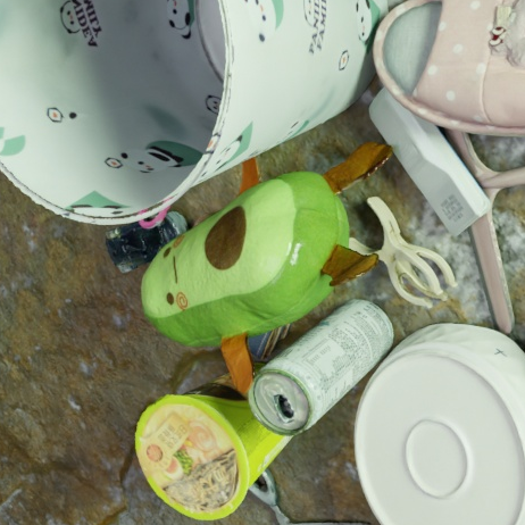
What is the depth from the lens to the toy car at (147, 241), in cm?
95.1
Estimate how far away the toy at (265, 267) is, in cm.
80.9
